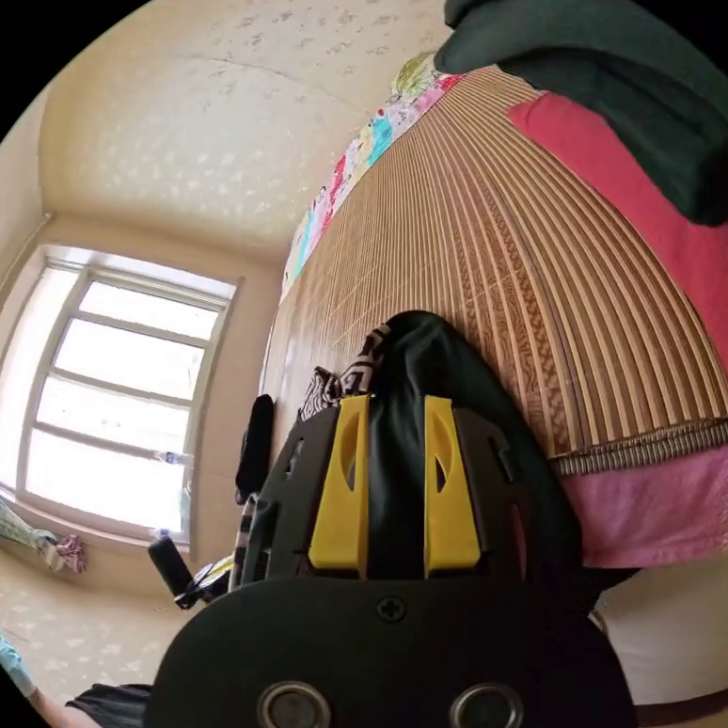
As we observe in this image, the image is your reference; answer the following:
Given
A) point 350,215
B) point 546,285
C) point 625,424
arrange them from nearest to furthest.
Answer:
point 625,424 → point 546,285 → point 350,215

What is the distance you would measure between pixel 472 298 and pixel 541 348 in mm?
95

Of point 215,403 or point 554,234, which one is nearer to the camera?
point 554,234

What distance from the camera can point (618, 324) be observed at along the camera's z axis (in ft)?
0.368

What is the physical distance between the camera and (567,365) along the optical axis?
136 mm

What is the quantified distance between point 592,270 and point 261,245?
2.357 metres

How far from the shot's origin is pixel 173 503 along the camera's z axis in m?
1.340

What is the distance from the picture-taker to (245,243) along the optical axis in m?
2.023

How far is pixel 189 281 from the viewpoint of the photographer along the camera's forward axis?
196.6 cm

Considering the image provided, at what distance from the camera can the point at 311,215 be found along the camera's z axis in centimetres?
156.0

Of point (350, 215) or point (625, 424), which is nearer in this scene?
point (625, 424)

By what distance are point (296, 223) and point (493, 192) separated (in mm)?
1949

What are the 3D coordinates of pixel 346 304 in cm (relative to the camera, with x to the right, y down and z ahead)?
(-3.6, -12.0, 52.6)

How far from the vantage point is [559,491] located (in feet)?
0.363

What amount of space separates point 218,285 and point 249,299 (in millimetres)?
344

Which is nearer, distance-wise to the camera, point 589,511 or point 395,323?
point 589,511

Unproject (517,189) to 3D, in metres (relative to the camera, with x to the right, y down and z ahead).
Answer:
(0.154, -0.194, 0.220)

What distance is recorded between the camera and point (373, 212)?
1.892 feet

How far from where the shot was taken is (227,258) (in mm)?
2074

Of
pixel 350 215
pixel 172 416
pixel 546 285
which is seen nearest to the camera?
pixel 546 285

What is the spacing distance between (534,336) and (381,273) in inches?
12.27

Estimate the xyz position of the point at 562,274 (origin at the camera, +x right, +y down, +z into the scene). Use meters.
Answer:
(0.143, -0.073, 0.156)
